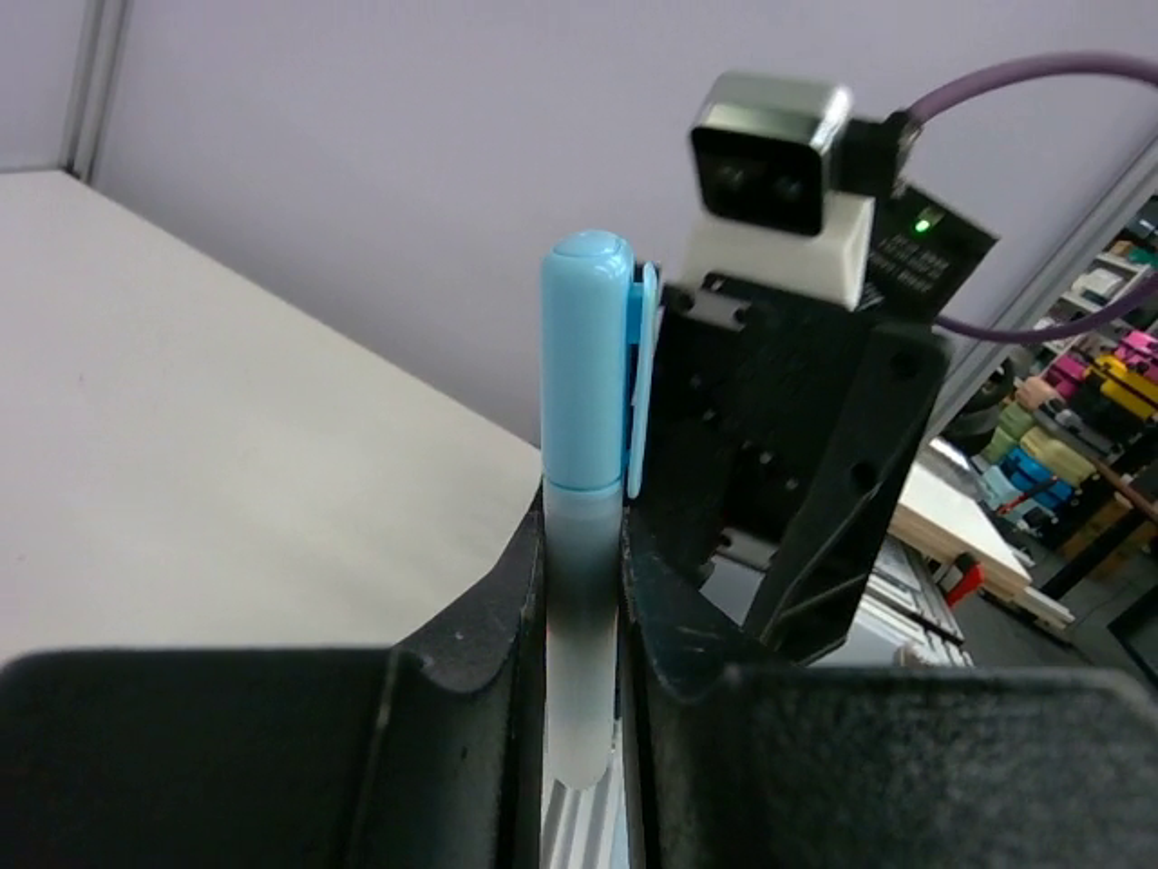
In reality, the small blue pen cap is 12 mm wide.
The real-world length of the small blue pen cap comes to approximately 40 mm.
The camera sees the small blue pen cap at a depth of 96 mm.
